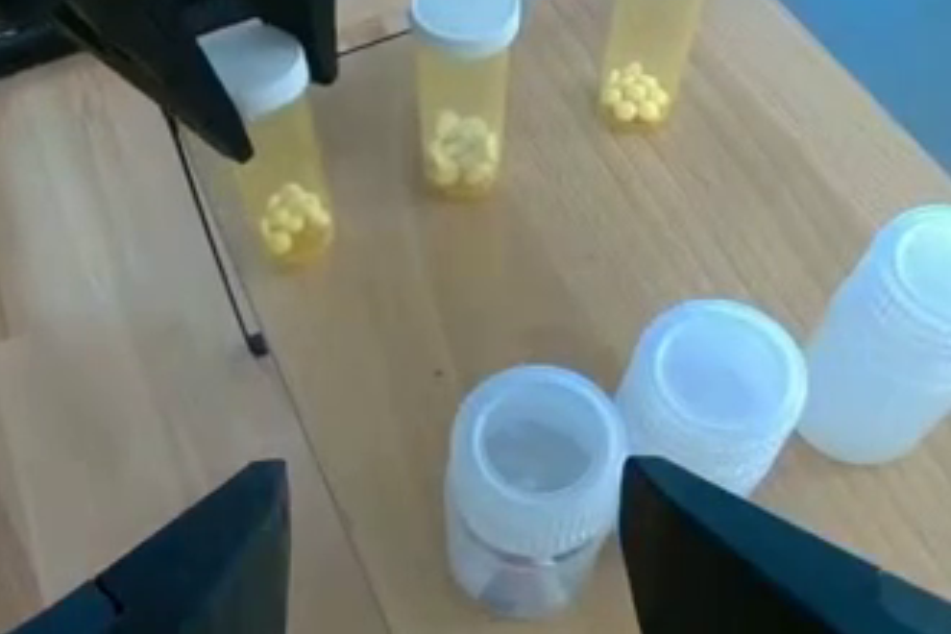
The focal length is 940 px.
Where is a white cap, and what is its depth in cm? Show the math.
Pixel: (468, 1)
Endpoints: (410, 12), (520, 12)
Span in pixels = 520 - 410 = 110 px
Actual span ~ 2.6 cm
Distance = focal length * actual span / span in pixels = 940 * 2.6 / 110 = 22.2 cm
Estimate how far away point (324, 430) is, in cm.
23.7
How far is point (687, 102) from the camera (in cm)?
28.7
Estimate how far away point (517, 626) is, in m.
0.210
